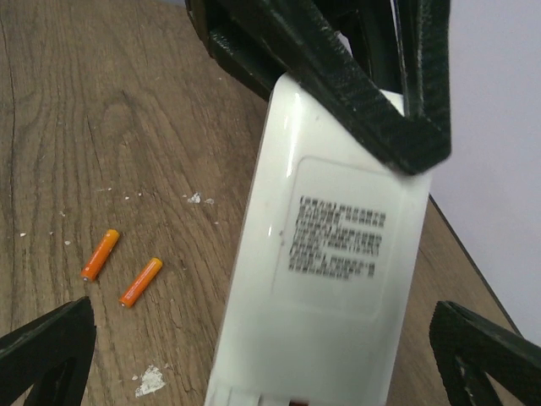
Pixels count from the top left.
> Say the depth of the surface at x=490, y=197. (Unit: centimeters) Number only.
48
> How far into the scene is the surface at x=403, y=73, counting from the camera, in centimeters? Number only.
9
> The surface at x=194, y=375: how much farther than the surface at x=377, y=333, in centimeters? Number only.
15
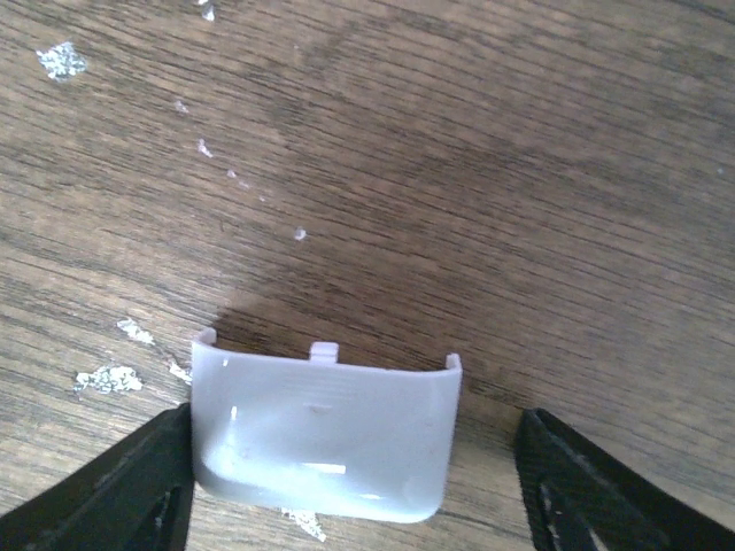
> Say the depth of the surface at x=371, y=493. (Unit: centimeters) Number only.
9
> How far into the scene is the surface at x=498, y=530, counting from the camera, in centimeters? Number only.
10
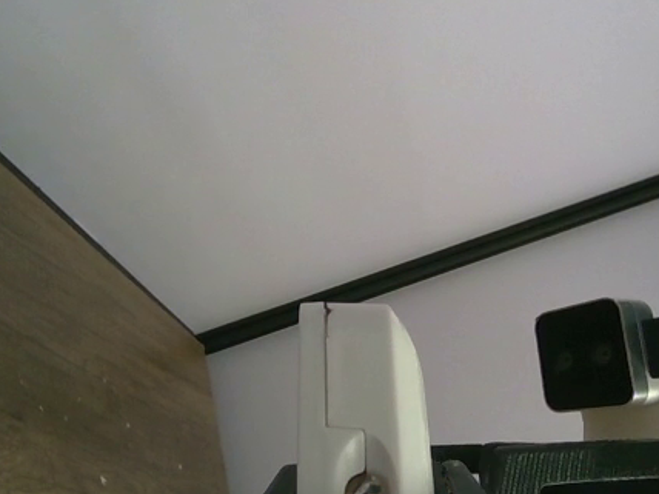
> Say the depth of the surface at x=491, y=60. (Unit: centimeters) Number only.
69
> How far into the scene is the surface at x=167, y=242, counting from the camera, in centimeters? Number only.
80
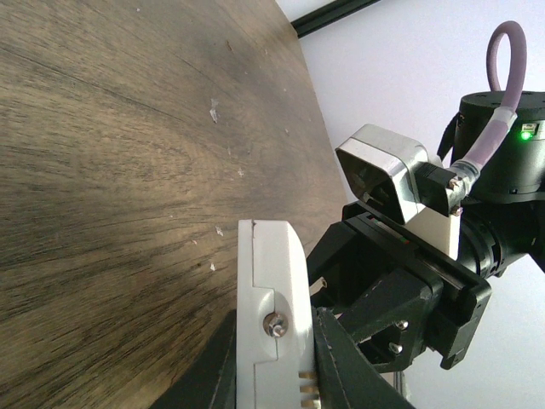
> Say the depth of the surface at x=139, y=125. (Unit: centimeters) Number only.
15
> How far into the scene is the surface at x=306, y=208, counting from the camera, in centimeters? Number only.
37
